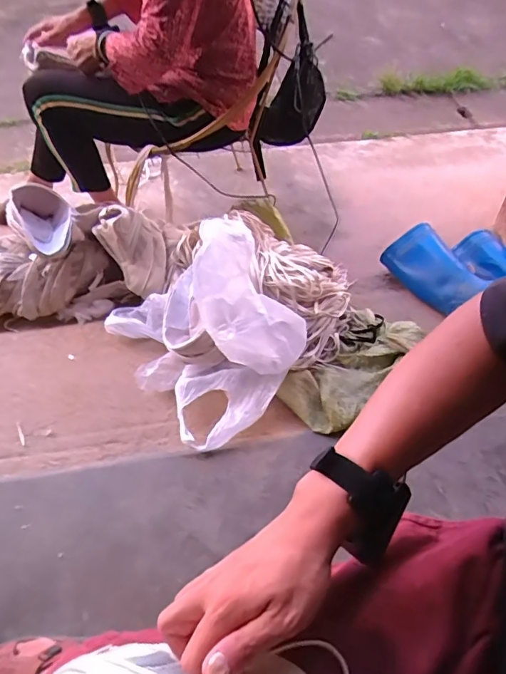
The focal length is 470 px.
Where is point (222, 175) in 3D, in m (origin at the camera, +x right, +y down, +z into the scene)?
(-0.098, -0.523, 1.525)

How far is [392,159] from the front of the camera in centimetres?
155.8

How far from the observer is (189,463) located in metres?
0.91

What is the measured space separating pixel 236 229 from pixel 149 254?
0.31 metres

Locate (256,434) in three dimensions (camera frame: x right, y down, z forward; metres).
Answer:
(0.008, 0.197, 0.952)

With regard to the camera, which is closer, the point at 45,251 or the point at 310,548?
the point at 310,548

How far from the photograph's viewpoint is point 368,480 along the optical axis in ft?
1.14

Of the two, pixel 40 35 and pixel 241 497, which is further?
pixel 40 35

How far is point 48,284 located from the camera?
3.753 ft

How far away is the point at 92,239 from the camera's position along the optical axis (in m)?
1.16

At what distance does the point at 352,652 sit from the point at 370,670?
0.02m

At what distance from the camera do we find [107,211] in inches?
41.66

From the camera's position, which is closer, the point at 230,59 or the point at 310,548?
the point at 310,548

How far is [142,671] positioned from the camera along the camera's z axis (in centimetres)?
33.0

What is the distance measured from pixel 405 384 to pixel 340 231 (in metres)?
1.11

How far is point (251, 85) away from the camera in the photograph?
102.7 cm

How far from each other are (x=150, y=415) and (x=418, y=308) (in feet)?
2.27

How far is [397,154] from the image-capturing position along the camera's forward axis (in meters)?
1.61

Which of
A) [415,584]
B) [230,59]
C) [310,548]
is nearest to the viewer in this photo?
[310,548]

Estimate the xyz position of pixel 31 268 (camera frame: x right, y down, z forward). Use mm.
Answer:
(-533, -164, 1131)

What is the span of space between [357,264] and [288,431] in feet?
1.83

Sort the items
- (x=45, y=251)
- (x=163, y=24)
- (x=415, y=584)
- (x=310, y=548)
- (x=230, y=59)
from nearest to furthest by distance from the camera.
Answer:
(x=310, y=548), (x=415, y=584), (x=163, y=24), (x=230, y=59), (x=45, y=251)

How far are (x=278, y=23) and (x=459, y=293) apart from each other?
27.65 inches
